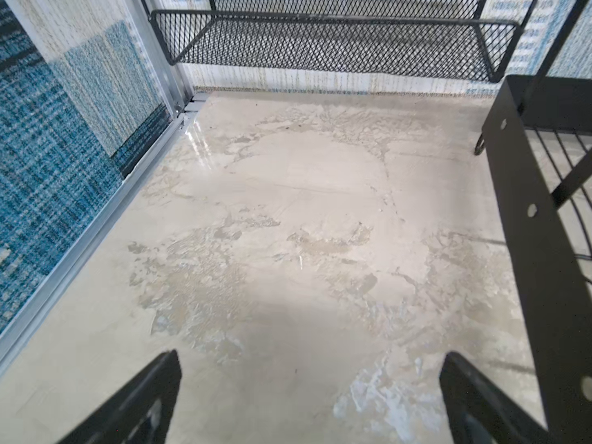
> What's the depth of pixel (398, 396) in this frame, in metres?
Approx. 0.166 m
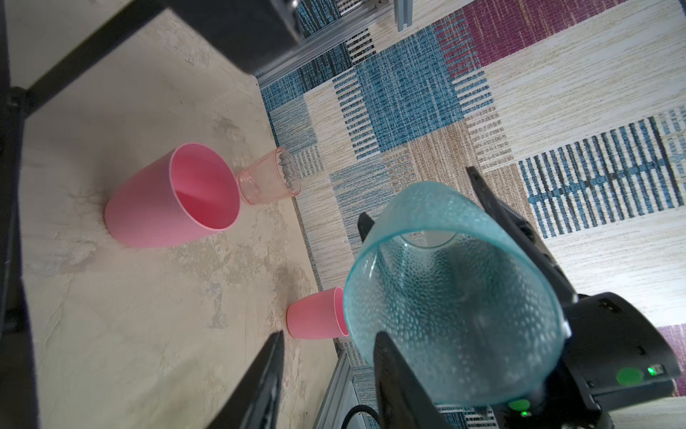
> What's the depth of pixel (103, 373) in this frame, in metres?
Approx. 0.194 m
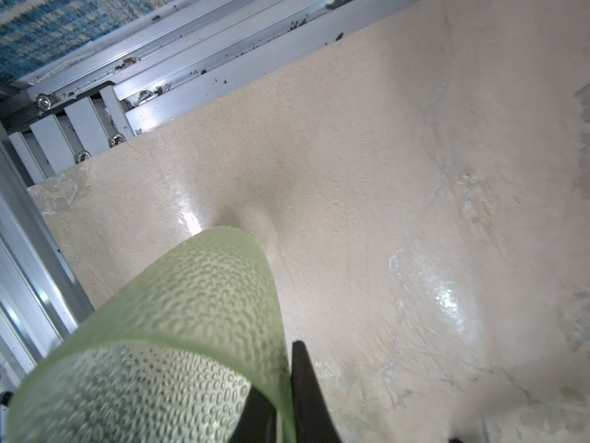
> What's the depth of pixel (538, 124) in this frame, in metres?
Approx. 0.174 m
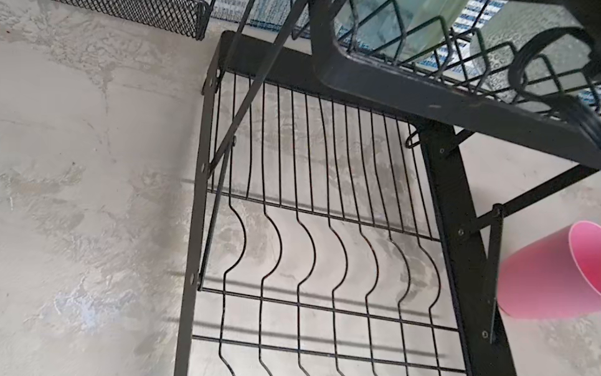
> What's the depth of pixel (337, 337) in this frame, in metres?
Approx. 0.386 m
